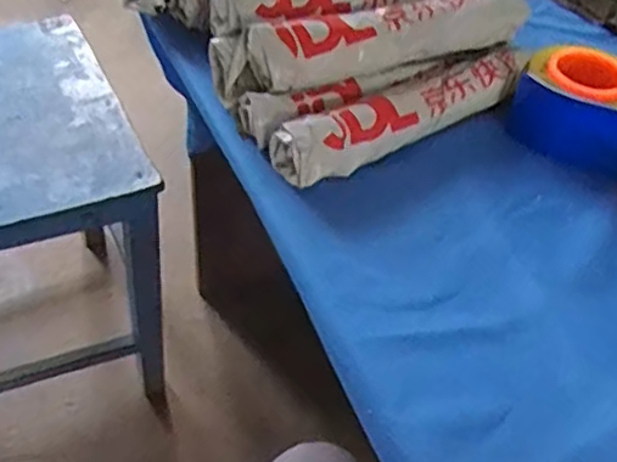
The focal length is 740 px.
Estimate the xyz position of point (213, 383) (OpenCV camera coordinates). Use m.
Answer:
(-0.152, 0.244, 1.184)

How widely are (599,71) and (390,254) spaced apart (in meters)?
0.27

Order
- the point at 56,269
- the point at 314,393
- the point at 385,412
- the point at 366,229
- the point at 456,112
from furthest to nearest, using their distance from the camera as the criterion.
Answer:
the point at 56,269, the point at 314,393, the point at 456,112, the point at 366,229, the point at 385,412

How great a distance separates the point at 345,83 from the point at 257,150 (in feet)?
0.31

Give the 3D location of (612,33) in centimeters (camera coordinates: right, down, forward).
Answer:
(32.6, -21.2, 78.5)

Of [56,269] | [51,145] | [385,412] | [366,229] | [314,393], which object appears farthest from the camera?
[56,269]

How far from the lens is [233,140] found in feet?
2.07

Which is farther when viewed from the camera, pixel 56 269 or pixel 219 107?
pixel 56 269

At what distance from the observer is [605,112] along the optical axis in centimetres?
61.4

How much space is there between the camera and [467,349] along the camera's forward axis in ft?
1.62

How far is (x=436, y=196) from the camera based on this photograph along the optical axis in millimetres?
590

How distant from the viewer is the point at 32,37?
1068mm

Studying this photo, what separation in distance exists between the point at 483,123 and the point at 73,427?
2.612 feet

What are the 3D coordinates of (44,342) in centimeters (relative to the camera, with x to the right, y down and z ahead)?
(-46.1, 19.4, 129.8)

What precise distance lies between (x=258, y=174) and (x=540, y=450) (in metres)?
0.29

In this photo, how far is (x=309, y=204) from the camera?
22.67 inches

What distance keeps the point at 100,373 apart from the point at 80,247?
27.2 cm

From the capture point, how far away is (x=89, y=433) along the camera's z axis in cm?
112.4

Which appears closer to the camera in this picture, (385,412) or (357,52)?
(385,412)

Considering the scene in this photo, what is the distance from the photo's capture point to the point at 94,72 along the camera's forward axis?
101.9cm

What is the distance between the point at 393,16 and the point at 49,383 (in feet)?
2.64

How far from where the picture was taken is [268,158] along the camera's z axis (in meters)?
0.60

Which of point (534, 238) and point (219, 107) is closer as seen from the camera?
point (534, 238)
